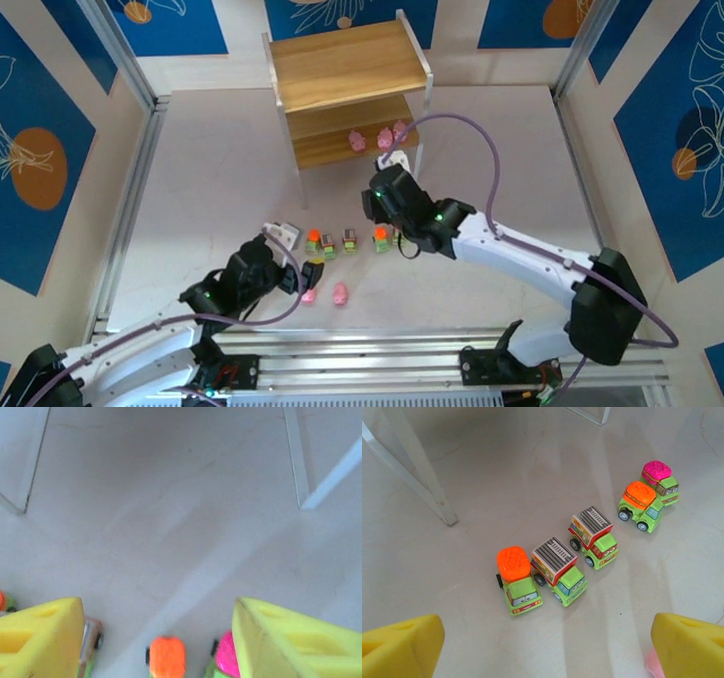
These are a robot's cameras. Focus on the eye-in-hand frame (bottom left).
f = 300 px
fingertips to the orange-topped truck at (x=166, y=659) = 14 cm
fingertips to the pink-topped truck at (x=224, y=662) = 15 cm
